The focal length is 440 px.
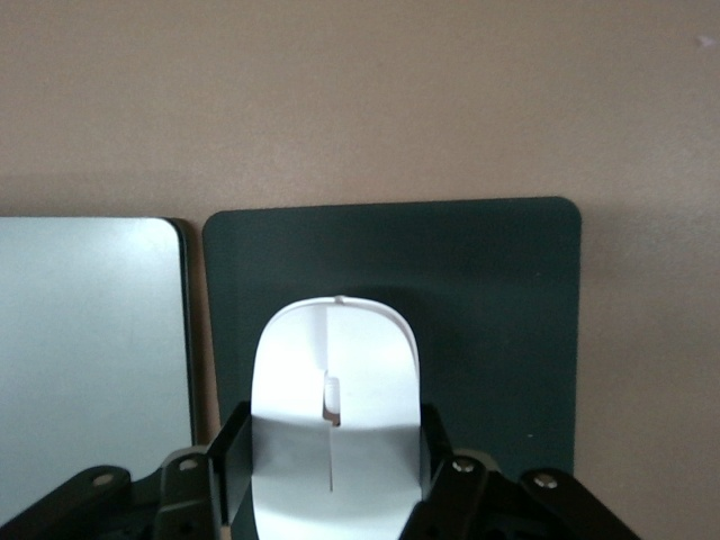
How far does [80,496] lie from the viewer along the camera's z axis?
9.9cm

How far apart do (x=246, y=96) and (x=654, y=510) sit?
26.0cm

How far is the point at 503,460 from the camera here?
0.199m

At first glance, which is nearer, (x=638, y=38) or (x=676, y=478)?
(x=638, y=38)

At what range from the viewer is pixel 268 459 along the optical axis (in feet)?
0.458

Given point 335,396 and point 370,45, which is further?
point 370,45

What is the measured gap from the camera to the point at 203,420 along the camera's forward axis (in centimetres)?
20.4

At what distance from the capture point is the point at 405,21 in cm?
17.6

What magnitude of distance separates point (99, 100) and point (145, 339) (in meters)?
0.105

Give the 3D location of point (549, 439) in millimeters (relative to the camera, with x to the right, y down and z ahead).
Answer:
(85, 75, 197)

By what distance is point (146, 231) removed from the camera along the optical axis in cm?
18.0

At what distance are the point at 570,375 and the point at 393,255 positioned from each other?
3.76 inches

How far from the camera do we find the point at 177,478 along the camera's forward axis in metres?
0.108

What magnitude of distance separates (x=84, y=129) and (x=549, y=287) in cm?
21.3

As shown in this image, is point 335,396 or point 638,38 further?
point 638,38

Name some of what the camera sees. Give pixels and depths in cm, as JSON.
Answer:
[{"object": "mouse", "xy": [334, 416], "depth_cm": 13.6}]

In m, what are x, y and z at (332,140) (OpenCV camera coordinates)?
(-0.013, -0.057, 0.184)

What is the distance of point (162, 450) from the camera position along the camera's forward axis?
19.7 cm
